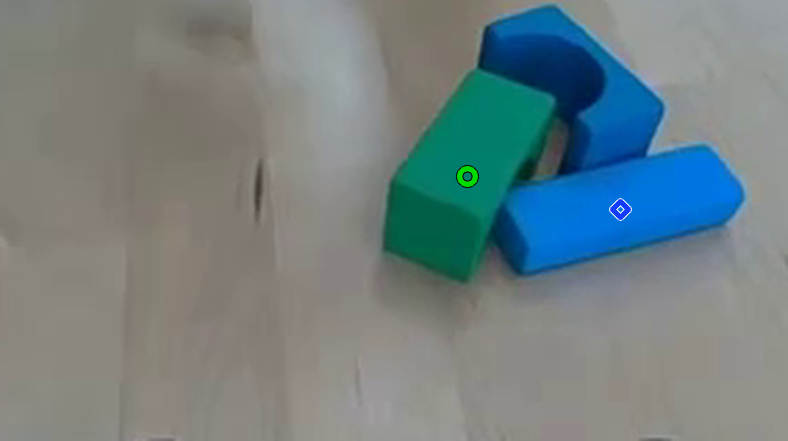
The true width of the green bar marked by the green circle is 32 mm.
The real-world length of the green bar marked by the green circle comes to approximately 67 mm.
